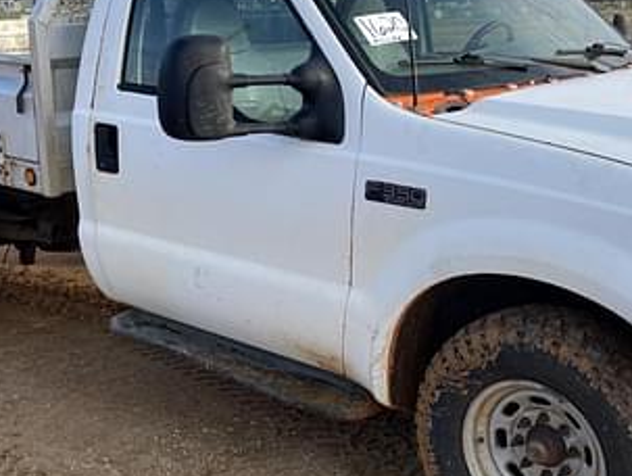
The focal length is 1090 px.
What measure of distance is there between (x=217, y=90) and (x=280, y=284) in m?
0.85

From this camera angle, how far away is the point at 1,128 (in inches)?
191

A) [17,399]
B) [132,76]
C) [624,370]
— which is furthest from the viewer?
[17,399]

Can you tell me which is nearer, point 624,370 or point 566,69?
point 624,370

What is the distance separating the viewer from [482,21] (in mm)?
3926

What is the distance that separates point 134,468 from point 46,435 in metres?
0.55

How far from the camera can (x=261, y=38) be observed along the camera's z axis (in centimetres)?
385

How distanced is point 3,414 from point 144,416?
634 mm

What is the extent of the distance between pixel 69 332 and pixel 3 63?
5.67 ft

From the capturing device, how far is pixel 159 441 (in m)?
4.56

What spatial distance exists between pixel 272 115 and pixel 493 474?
4.60 feet

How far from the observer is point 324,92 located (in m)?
3.48

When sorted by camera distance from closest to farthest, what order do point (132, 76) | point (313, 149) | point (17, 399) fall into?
point (313, 149) < point (132, 76) < point (17, 399)

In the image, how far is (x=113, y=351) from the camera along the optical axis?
18.5 ft

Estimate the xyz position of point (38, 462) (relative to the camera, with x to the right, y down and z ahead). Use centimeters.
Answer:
(-109, 89, 442)

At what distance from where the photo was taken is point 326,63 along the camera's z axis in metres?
3.54

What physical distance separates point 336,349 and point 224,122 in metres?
0.90

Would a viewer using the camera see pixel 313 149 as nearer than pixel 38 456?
Yes

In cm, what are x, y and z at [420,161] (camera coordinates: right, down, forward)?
(32, -23, 328)

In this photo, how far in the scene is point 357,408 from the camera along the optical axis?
3.69m

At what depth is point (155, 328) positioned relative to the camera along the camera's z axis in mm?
4403

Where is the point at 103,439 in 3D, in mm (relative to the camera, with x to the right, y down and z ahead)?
(-874, 831, 4599)

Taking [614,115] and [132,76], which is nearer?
[614,115]
